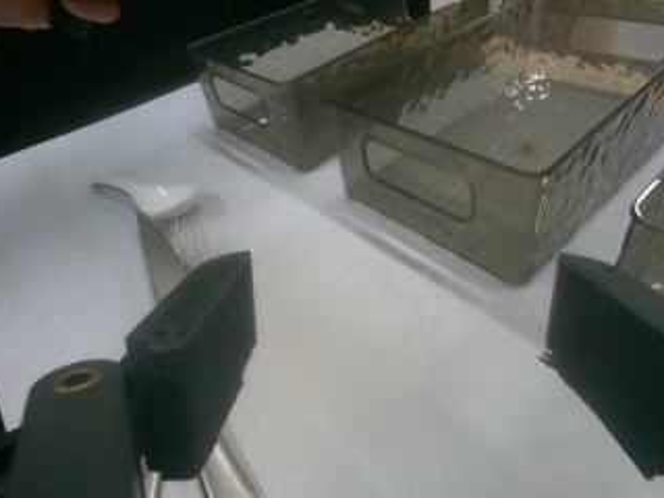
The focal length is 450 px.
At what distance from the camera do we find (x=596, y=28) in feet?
1.226

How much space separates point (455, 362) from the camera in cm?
22.1

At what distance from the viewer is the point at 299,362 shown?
0.778 ft

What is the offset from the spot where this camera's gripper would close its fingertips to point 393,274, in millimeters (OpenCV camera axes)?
(21, 7, 160)

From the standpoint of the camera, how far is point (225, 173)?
39.0cm

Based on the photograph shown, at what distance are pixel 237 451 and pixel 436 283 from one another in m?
0.138

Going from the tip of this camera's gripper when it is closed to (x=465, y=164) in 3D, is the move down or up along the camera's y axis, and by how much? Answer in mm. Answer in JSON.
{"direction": "up", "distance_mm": 51}

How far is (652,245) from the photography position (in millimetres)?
165

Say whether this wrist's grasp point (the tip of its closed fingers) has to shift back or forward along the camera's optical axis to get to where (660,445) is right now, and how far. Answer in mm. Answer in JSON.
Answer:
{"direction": "back", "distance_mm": 46}

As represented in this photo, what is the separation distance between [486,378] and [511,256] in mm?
67

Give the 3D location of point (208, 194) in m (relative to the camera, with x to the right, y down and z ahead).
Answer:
(-0.099, -0.044, 0.371)

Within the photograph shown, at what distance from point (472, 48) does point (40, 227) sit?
37.8cm

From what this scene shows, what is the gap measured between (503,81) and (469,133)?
3.42 inches

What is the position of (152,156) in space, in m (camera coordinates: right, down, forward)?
(-0.167, -0.086, 0.432)

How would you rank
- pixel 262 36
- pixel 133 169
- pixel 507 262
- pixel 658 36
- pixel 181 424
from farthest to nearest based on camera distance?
pixel 262 36
pixel 133 169
pixel 658 36
pixel 507 262
pixel 181 424

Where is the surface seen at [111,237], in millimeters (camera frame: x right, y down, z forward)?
(-166, -8, 348)

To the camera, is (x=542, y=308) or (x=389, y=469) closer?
(x=389, y=469)

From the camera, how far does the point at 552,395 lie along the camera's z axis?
0.200 meters

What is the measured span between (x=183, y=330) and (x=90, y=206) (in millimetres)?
367

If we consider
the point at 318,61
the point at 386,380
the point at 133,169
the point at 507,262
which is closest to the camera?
the point at 386,380

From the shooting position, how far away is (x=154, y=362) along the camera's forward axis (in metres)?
0.064

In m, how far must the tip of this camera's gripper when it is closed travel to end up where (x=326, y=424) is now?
0.124

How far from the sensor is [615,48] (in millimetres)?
371

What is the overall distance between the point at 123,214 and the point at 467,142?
0.928 feet

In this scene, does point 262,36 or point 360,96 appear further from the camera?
point 262,36

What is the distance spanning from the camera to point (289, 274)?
287 millimetres

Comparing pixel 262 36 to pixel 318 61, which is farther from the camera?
pixel 318 61
